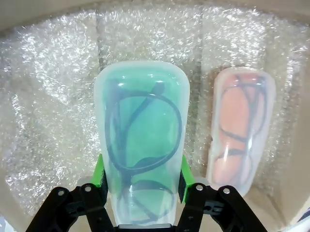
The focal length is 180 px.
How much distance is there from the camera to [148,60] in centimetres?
14.9

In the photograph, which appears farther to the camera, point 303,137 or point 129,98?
point 303,137

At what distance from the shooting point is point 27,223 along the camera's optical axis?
0.162 m

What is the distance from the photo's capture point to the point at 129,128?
0.106 meters

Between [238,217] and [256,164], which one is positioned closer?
[238,217]

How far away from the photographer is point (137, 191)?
0.388 ft

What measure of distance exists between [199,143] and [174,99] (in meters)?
0.099

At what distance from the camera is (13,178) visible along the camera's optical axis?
154 mm

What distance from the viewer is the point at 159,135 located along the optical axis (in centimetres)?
10.8

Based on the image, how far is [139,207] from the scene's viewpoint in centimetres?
12.3

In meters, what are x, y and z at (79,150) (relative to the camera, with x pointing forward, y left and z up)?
(0.190, 0.088, -0.036)

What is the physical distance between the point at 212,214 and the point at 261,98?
0.373 ft

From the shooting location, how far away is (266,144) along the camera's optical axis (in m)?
0.182

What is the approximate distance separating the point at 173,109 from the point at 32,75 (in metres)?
0.153

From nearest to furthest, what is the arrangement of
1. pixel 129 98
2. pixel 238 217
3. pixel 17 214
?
pixel 238 217
pixel 129 98
pixel 17 214

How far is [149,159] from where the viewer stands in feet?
0.368

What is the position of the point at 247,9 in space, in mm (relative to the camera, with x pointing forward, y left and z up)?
(124, -86, 102)

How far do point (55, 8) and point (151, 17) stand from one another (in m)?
0.085

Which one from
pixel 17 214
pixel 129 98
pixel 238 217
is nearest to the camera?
pixel 238 217

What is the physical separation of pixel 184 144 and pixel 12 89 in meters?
0.203

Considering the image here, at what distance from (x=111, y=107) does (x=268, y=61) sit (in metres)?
0.154

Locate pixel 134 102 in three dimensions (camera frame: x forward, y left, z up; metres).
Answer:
(0.101, 0.012, 0.010)

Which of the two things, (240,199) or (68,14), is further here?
(68,14)
